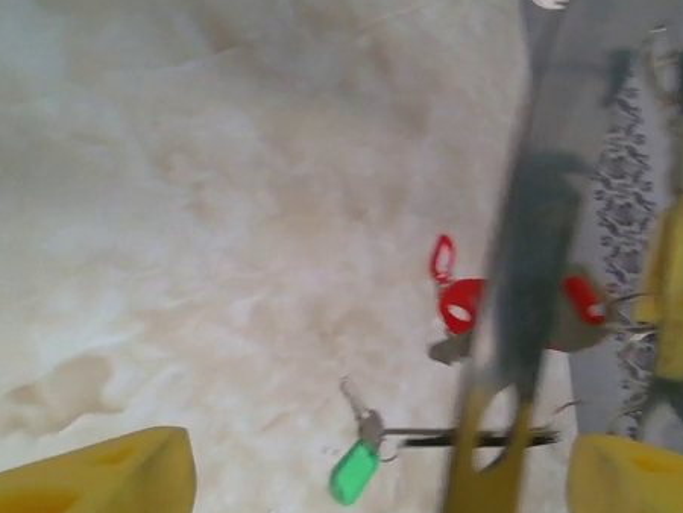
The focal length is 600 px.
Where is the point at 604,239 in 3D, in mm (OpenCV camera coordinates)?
(337, -22, 743)

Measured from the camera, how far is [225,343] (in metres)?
0.302

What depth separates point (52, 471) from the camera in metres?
0.079

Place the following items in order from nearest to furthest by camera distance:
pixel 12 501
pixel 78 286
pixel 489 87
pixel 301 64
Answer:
pixel 12 501 < pixel 78 286 < pixel 301 64 < pixel 489 87

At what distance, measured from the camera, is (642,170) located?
715 millimetres

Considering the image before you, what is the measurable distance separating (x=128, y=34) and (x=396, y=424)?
0.287 metres

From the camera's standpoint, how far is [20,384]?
0.226 meters

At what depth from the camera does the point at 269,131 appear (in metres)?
0.345

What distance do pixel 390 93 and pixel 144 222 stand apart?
0.246 meters

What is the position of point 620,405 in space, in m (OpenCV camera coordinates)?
(0.349, 0.187, 0.730)

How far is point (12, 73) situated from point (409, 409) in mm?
310

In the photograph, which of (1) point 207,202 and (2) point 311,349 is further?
(2) point 311,349

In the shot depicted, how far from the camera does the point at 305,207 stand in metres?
0.362

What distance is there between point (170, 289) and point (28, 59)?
0.111 metres

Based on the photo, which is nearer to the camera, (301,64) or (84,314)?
(84,314)

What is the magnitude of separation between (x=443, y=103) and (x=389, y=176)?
0.128m

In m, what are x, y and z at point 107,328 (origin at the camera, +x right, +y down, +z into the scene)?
(-0.097, 0.030, 0.255)

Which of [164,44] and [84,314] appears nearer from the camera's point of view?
[84,314]

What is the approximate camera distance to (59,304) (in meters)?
0.241

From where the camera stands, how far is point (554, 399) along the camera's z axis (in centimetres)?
64.1

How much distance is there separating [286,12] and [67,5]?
0.482ft

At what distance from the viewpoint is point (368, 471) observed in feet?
1.212

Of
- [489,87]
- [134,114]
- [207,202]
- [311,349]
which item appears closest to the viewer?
[134,114]
